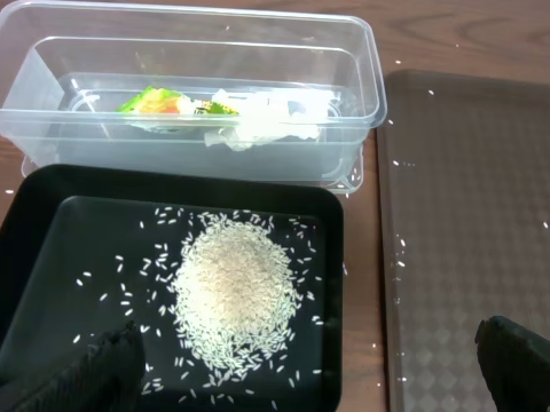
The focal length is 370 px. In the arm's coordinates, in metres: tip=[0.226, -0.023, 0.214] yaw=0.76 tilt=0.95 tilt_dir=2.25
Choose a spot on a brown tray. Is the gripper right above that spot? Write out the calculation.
Brown tray: at (526, 229)
Spot straight below the gripper: (275, 383)
Gap right in the image ≈ 0.248 m
Gap up in the image ≈ 0.145 m
Image right, in the arm's axes = (cos(yaw), sin(yaw)) = (cos(0.76), sin(0.76)) = (0.725, 0.689)
Image up, in the arm's axes = (-sin(yaw), cos(yaw)) = (-0.689, 0.725)
Move = gap right × image right + gap up × image up = 0.248 × (0.725, 0.689) + 0.145 × (-0.689, 0.725) = (0.080, 0.276) m
Target = tip + move = (0.226, -0.023) + (0.080, 0.276) = (0.306, 0.253) m
Length of the move = √(0.080² + 0.276²) = 0.287 m
Lined up (within 0.02 m)? 0.287 ≥ 0.02, so no
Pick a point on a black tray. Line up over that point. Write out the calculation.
Black tray: at (80, 207)
Spot straight below the gripper: (275, 383)
Gap right in the image ≈ -0.189 m
Gap up in the image ≈ 0.145 m
Image right, in the arm's axes = (cos(yaw), sin(yaw)) = (cos(0.76), sin(0.76)) = (0.725, 0.689)
Image up, in the arm's axes = (-sin(yaw), cos(yaw)) = (-0.689, 0.725)
Move = gap right × image right + gap up × image up = -0.189 × (0.725, 0.689) + 0.145 × (-0.689, 0.725) = (-0.237, -0.025) m
Target = tip + move = (0.226, -0.023) + (-0.237, -0.025) = (-0.011, -0.048) m
Length of the move = √((-0.237)² + (-0.025)²) = 0.238 m
Already lined up (within 0.02 m)? 0.238 ≥ 0.02, so no
